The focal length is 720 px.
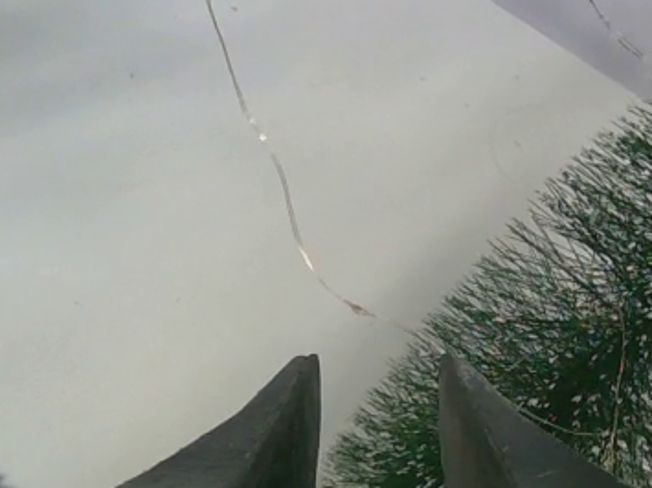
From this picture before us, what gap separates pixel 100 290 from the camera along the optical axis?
447 mm

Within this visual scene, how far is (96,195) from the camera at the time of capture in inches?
19.62

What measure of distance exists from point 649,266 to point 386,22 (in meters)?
0.552

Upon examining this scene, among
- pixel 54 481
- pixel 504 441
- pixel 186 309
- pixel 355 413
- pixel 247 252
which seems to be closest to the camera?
pixel 504 441

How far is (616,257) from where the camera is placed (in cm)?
20.6

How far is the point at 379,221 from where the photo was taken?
0.523 m

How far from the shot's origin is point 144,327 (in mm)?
434

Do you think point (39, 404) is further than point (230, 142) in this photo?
No

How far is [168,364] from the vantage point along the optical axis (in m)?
0.419

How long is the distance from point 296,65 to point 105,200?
0.732ft

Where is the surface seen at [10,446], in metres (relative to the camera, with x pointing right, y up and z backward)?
(-0.162, -0.105, -0.375)

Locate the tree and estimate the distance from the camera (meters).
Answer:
[522, 332], 0.233 meters

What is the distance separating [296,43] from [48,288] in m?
0.329

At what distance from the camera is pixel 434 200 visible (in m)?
0.546

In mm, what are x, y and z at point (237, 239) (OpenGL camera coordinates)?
(-58, 2, -490)

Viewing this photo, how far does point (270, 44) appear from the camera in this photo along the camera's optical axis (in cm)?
64.7

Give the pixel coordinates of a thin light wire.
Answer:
[265,142]

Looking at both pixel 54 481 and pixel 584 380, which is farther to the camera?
pixel 54 481

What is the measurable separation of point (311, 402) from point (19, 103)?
0.489 m
